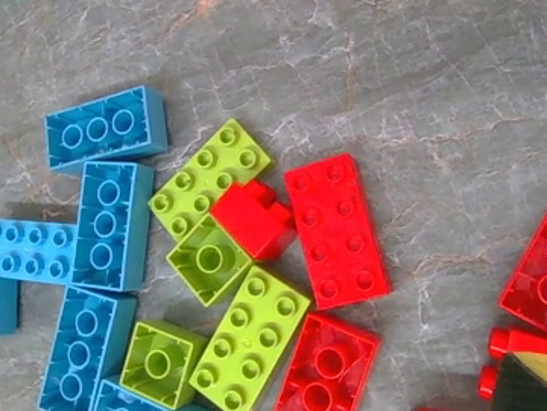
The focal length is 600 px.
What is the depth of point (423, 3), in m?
0.284
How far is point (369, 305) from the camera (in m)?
0.270
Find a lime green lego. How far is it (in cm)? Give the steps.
Pixel: (231, 157)
Opposite edges: (162, 224), (252, 140)
Span in the image = sqrt((252 - 162)**2 + (224 - 140)**2) = 123 px
Physical span ~ 6.3 cm
Depth = focal length * physical span / span in the image = 600 * 6.3 / 123 = 30.7 cm
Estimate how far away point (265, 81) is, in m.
0.307
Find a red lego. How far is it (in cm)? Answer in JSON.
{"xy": [316, 405], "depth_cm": 25.2}
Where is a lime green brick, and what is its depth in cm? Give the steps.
Pixel: (164, 352)
Opposite edges: (153, 398), (174, 325)
Span in the image = sqrt((174 - 153)**2 + (398 - 325)**2) = 76 px
Physical span ~ 3.5 cm
Depth = focal length * physical span / span in the image = 600 * 3.5 / 76 = 27.6 cm
